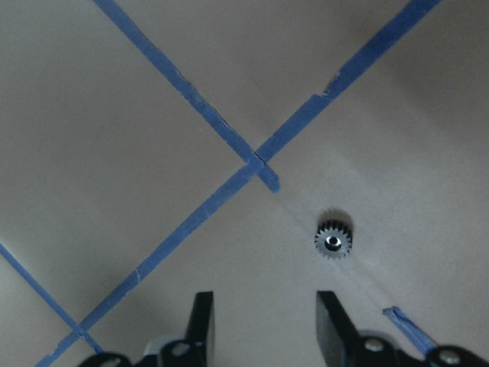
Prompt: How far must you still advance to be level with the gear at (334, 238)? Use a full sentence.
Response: The remaining forward travel before the fingers are even with the gear at (334, 238) is 71mm.

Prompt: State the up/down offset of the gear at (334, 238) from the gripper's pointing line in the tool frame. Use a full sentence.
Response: The gripper's vertical error to the gear at (334, 238), expressed in its own frame, is 15mm up.

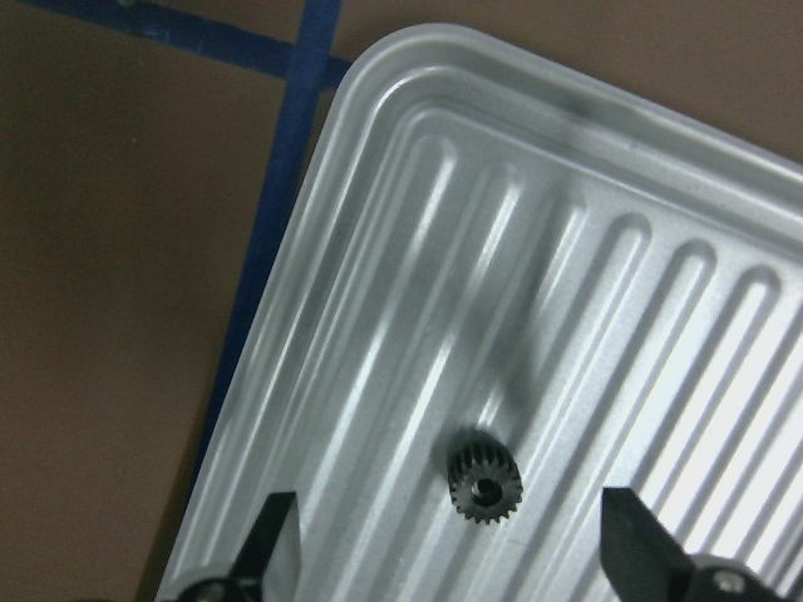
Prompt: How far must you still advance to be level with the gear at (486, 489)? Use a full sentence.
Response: The remaining forward travel before the fingers are even with the gear at (486, 489) is 11mm.

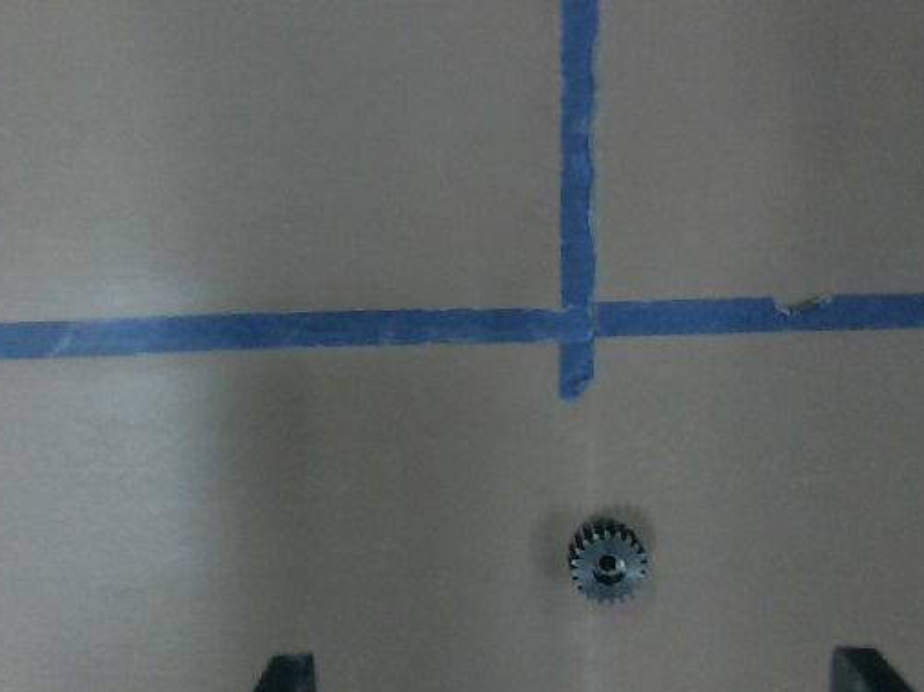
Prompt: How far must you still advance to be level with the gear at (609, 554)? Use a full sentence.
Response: The remaining forward travel before the fingers are even with the gear at (609, 554) is 64mm.

